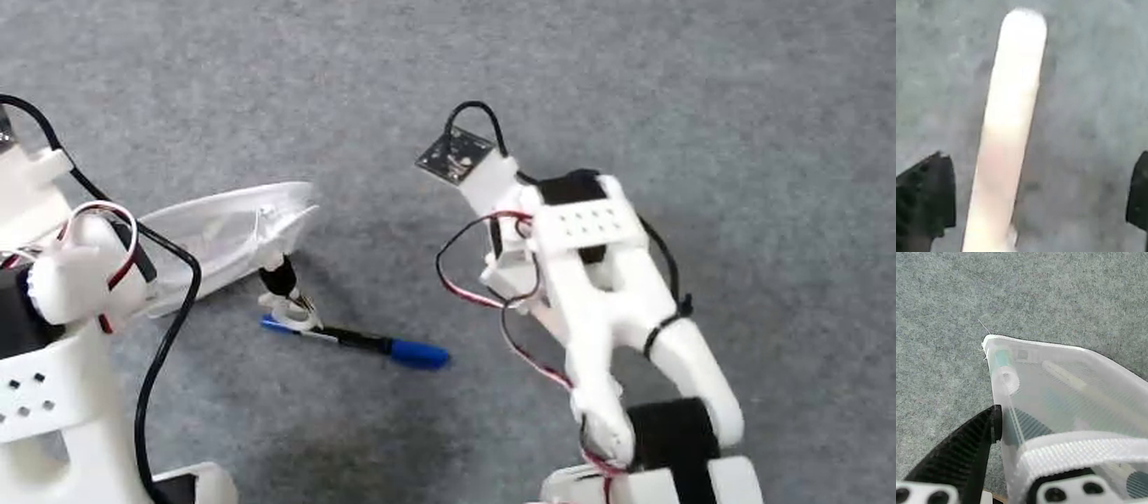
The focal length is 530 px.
Give the depth of the white pen near (1005, 144) relative to the camera.
Relative to the camera, the white pen near (1005, 144) sits at a depth of 139 millimeters.
The spot at (944, 14) is how far from the camera?
Measured from the camera, the spot at (944, 14) is 128 millimeters away.
Is it more than 90 millimeters from the camera to the spot at (1095, 89)? True or false?
True.
Next, the distance between the white pen near (1005, 144) and the spot at (1095, 89).
Straight-line distance, the white pen near (1005, 144) to the spot at (1095, 89): 28 millimeters.
Straight-line distance, the spot at (943, 224) to the spot at (901, 153)?
The distance separating the spot at (943, 224) and the spot at (901, 153) is roughly 29 millimeters.
the depth at the spot at (1064, 65)?
The camera is separated from the spot at (1064, 65) by 137 millimeters.
